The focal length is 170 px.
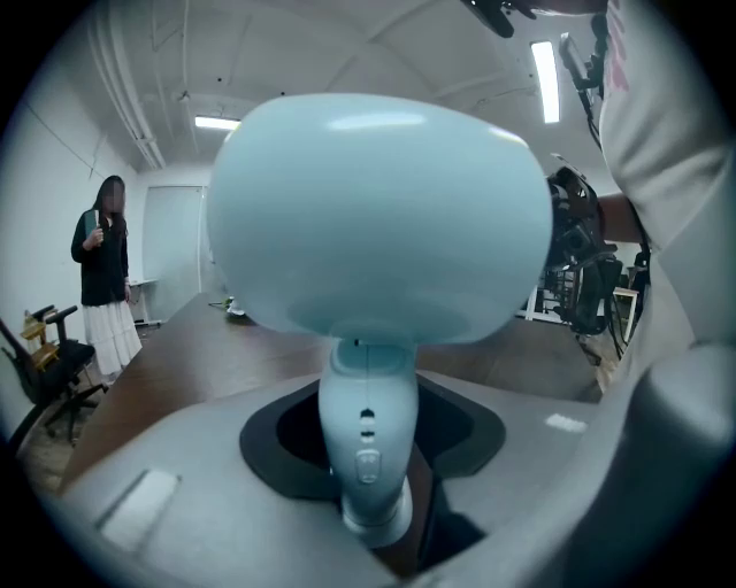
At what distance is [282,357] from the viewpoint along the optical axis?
0.788 ft

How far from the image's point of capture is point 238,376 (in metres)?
0.18

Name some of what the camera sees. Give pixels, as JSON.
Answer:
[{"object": "short handle", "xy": [366, 449]}, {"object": "fan", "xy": [380, 218]}]

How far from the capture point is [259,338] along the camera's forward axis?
291 millimetres
